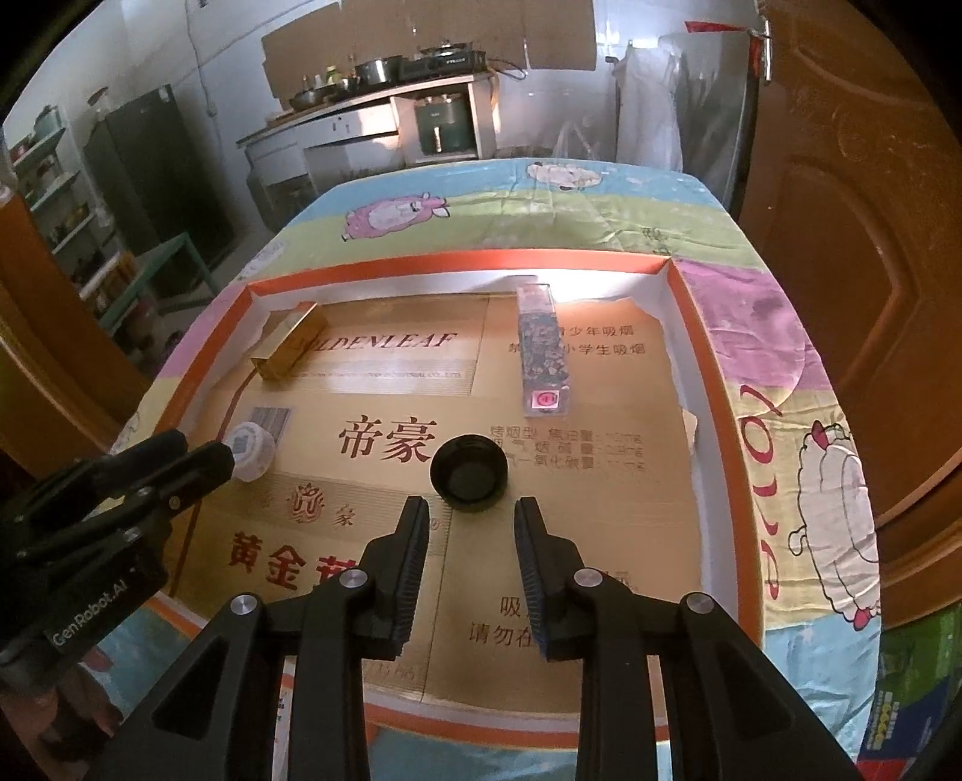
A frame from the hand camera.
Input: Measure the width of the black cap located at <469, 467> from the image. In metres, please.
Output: 0.030 m
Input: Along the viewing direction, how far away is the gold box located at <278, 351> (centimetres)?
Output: 19.9 cm
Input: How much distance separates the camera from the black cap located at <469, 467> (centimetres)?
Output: 14.6 cm
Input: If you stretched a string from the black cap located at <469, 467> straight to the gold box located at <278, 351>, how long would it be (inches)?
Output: 5.5 in
